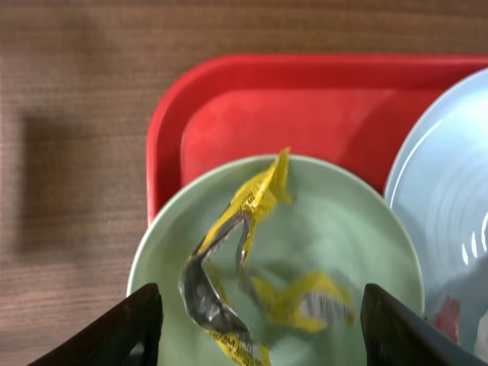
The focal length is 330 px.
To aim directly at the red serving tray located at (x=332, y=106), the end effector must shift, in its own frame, up.
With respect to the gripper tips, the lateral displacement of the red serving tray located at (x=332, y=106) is 1.5 in right.
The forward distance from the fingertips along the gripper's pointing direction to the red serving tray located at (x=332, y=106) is 4.5 in.
